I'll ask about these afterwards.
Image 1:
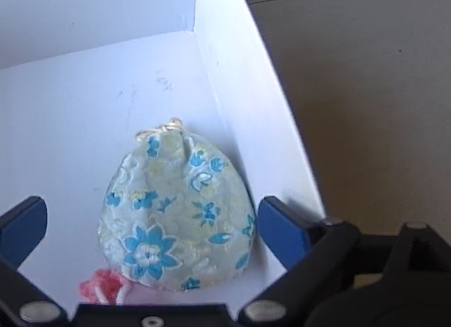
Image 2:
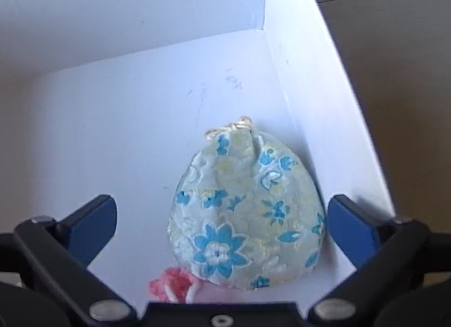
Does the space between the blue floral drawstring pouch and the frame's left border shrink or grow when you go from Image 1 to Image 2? Grow
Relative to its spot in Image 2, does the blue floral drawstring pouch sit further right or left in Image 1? Left
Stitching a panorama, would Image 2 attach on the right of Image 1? No
